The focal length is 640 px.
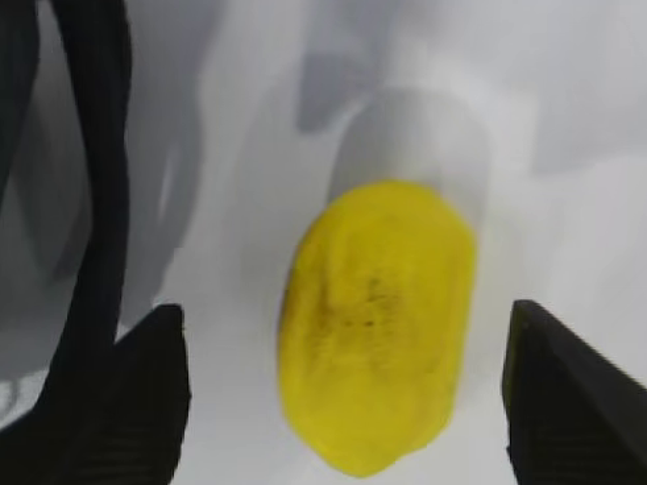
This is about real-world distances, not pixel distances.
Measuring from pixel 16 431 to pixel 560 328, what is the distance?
0.080 metres

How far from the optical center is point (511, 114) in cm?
17.4

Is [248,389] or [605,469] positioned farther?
[248,389]

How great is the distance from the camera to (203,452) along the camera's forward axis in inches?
7.94

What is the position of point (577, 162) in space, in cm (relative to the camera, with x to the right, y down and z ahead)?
(6.9, -2.1, 17.2)

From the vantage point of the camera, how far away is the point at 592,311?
6.94 inches

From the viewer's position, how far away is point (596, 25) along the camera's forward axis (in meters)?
0.164

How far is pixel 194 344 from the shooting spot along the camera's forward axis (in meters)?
0.202

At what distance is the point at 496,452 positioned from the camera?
0.614 feet

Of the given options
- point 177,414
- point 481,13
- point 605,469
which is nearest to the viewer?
point 605,469

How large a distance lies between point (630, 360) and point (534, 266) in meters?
0.035

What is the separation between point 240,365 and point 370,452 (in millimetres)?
61

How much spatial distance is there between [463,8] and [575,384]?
117mm

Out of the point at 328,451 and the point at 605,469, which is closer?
the point at 605,469

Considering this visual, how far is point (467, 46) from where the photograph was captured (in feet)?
0.566

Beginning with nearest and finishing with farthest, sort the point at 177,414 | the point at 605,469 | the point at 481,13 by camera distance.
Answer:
the point at 605,469, the point at 177,414, the point at 481,13

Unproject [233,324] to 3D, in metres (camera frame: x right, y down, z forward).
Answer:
(-0.027, 0.025, 0.199)

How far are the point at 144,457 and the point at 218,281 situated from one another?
0.101 meters

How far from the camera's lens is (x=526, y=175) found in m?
0.176

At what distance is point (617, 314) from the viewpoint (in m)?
0.174

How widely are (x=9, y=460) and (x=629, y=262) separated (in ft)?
0.504

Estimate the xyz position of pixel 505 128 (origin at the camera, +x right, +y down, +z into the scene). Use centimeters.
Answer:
(5.0, -3.1, 17.5)
